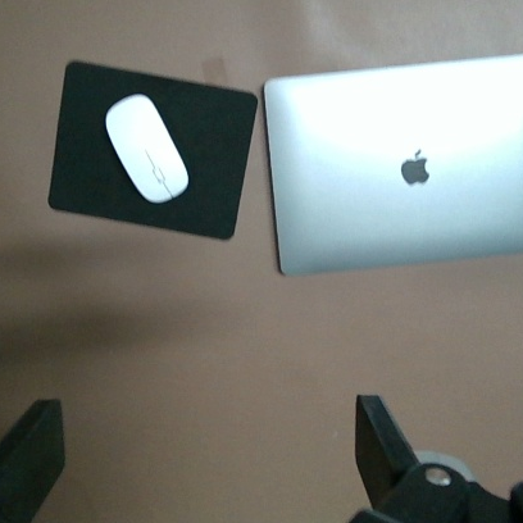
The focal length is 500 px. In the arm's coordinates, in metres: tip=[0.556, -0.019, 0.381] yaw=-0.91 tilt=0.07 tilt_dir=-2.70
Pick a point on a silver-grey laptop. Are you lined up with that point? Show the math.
Silver-grey laptop: pixel (403, 164)
Where the gripper would land: (240, 221)
Error right in the picture ≈ 0.175 m
Error up in the picture ≈ 0.059 m
Picture right, in the arm's axes = (cos(yaw), sin(yaw)) = (cos(-0.91), sin(-0.91)) = (0.614, -0.790)
Picture up, in the arm's axes = (-sin(yaw), cos(yaw)) = (0.790, 0.614)
Move = error right × picture right + error up × picture up = 0.175 × (0.614, -0.790) + 0.059 × (0.790, 0.614) = (0.154, -0.102) m
Target = tip + move = (0.556, -0.019) + (0.154, -0.102) = (0.710, -0.121) m
Length of the move = √(0.154² + (-0.102)²) = 0.185 m
Lined up (within 0.02 m)? 0.185 ≥ 0.02, so no
